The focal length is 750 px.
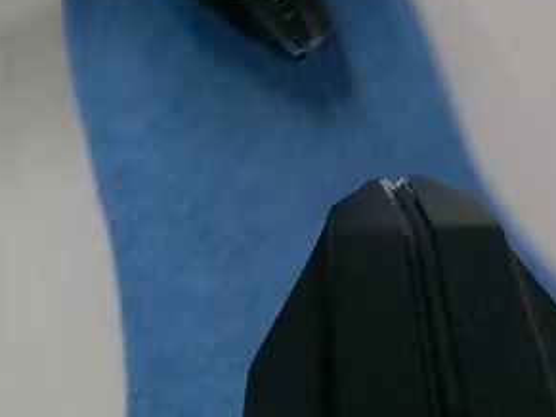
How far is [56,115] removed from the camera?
0.176 m

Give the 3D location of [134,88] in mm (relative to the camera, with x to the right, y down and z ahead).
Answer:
(-32, -27, 166)

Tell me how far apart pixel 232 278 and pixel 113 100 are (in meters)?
0.052

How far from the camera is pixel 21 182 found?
16.7 centimetres

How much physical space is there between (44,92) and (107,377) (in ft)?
0.247

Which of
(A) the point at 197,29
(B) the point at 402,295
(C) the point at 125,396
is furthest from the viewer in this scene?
(A) the point at 197,29

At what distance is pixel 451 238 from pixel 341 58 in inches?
3.95

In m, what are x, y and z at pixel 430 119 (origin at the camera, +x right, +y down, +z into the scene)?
(0.033, -0.019, 0.158)

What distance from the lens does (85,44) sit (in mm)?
178

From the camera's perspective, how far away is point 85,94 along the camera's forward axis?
172 millimetres

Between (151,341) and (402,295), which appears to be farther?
(151,341)

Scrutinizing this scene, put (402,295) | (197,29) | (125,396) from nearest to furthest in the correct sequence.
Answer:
(402,295), (125,396), (197,29)

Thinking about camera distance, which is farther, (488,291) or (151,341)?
(151,341)

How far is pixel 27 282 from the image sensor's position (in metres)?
0.154

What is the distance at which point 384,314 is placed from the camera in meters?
0.066

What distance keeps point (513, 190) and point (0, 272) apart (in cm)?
10.5

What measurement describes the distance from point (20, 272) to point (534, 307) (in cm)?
11.4

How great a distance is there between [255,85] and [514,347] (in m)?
0.110

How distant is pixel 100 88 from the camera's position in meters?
0.170

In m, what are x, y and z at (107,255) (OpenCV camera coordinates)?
(-0.034, 0.009, 0.153)

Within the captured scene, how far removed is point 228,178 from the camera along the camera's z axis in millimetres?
152

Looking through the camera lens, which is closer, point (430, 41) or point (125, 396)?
point (125, 396)

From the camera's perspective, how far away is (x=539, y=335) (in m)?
0.065
